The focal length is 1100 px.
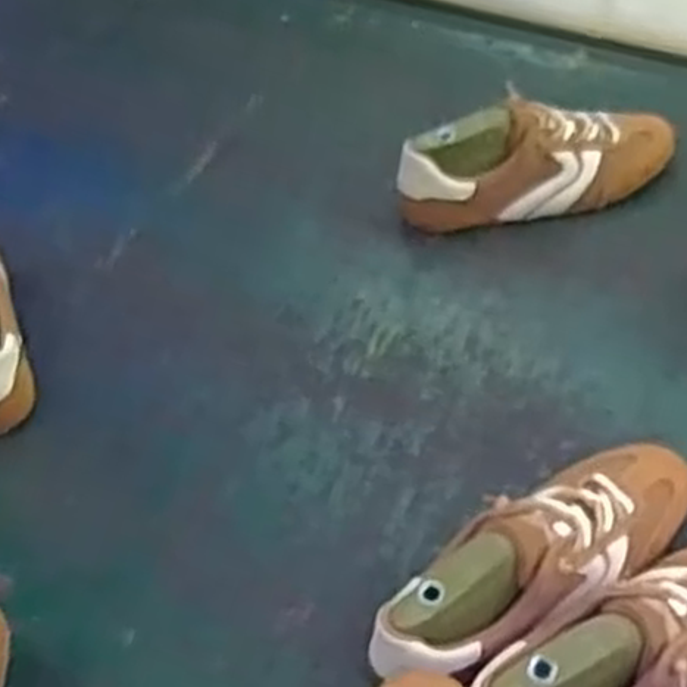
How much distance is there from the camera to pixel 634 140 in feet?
3.27

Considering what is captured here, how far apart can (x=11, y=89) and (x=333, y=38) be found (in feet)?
1.19

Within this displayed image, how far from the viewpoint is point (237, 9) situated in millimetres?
1237

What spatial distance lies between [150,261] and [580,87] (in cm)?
46.5

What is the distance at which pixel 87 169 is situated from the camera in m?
1.10

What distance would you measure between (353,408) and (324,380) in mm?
38

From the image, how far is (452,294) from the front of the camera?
0.94 m

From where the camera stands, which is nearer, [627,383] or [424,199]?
[627,383]

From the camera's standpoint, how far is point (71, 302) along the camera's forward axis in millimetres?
998

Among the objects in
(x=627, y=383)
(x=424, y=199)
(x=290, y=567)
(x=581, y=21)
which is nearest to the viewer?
(x=290, y=567)

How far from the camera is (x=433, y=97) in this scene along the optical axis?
3.713 ft

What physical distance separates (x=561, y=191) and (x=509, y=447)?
274 millimetres

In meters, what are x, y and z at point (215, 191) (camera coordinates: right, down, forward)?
(-0.122, -0.144, 1.054)

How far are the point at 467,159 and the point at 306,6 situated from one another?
1.289 feet

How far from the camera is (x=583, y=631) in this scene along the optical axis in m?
0.62

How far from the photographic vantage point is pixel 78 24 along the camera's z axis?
1282mm

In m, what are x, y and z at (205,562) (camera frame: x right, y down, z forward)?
(-0.098, 0.155, 0.778)

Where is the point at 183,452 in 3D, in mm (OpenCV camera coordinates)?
(-123, 84, 849)

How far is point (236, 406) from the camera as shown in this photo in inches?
34.36

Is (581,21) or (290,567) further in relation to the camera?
(581,21)

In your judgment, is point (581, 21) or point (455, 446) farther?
point (581, 21)

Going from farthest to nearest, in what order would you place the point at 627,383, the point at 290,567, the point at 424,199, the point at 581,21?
the point at 581,21 → the point at 424,199 → the point at 627,383 → the point at 290,567

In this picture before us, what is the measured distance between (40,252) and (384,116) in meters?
0.36
